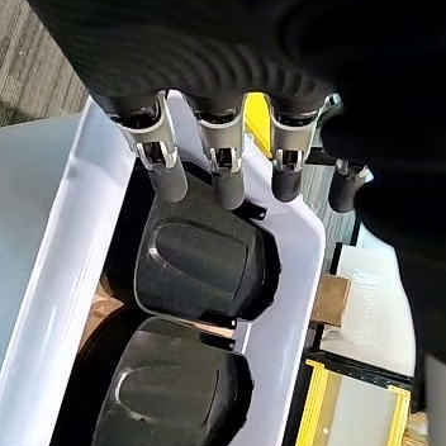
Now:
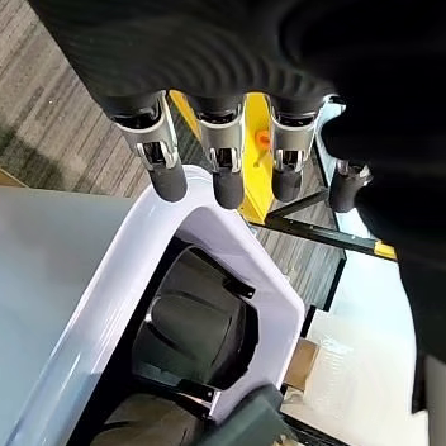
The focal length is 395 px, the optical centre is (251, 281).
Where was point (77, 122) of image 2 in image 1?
[54, 72]
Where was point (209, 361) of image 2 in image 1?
[231, 294]
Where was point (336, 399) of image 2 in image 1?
[374, 329]
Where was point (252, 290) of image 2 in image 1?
[264, 211]
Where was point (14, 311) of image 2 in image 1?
[1, 252]
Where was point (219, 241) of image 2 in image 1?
hidden
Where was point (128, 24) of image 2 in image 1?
on the gripper
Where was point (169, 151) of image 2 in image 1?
on the gripper
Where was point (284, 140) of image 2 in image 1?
on the gripper
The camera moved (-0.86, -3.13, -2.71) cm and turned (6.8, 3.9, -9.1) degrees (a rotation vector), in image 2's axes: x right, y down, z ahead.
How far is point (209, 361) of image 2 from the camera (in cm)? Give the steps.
Same point in image 1: (231, 294)
Lens distortion: small
Without the rotation = (231, 294) rotated by (-6.8, -3.9, 9.1) degrees = (198, 336)
Shift in y = 336 - 361 = -25 px
Pixels from centre = 336 - 281 = 55 px
Depth = (focal length * move down - pixels from centre * move ahead) / shift = (395 * (-3.13) - 55 * (-2.71)) / (-25) = (-1236.35 - (-149.05)) / (-25) = -1087.3 / (-25) = 43.5 cm
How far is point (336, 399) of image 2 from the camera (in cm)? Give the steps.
Same point in image 1: (374, 329)
Lens distortion: small
Without the rotation = (374, 329) rotated by (-6.8, -3.9, 9.1) degrees = (335, 393)
Shift in y = 393 - 399 = -6 px, too small to triangulate
Depth ~ 168.4 cm
